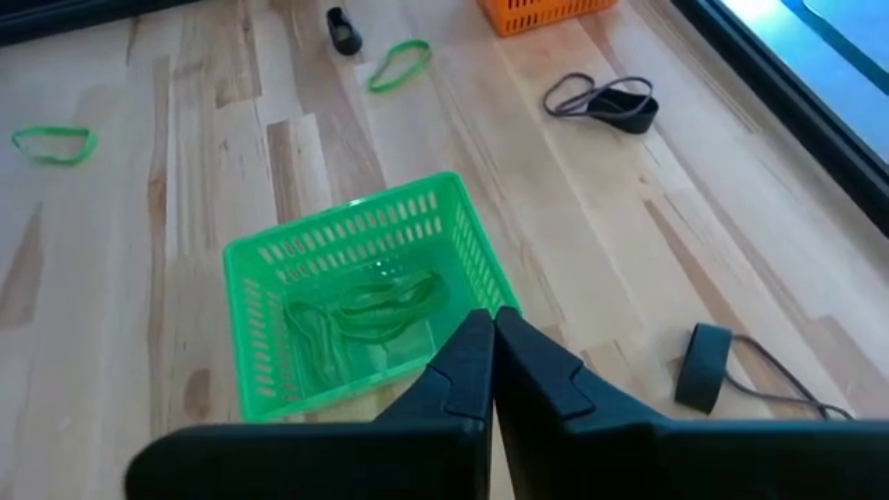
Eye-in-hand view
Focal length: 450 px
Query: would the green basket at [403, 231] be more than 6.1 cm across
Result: yes
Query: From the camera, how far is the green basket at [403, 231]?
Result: approximately 31.0 cm
